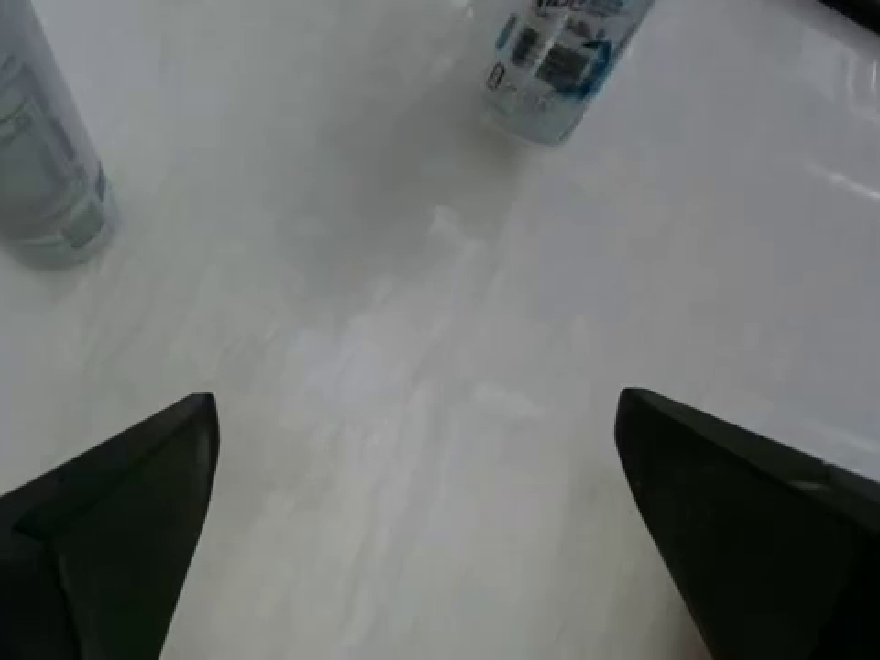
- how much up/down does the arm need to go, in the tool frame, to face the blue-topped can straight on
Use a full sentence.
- In the eye-in-hand camera, the up/down gap between the gripper's aim and the blue-topped can is 86 millimetres up.
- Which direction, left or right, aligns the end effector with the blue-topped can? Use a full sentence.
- For alignment with the blue-topped can, the direction of travel is right.
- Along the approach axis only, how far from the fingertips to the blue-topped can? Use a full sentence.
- To be level with the blue-topped can, the gripper must still advance 207 millimetres.
